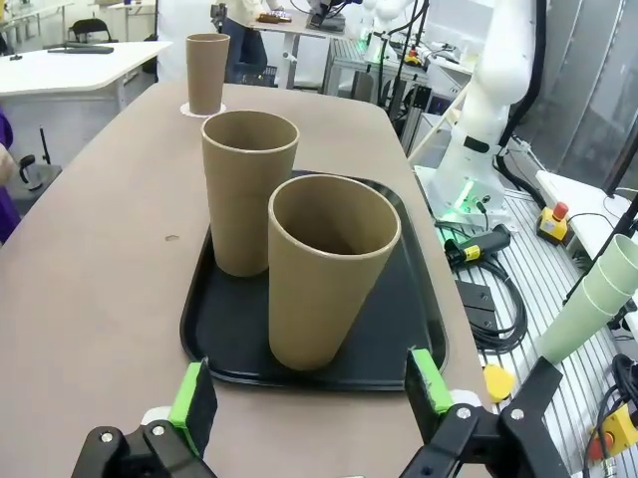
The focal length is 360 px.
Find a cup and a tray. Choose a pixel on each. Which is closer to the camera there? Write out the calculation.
Cup: pixel (333, 228), depth: about 28.6 cm
Tray: pixel (224, 316), depth: about 34.4 cm
Depths: 28.6 < 34.4
Closer: cup
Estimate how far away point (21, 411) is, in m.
0.219
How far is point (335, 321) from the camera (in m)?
0.249
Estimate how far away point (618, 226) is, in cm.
42.4
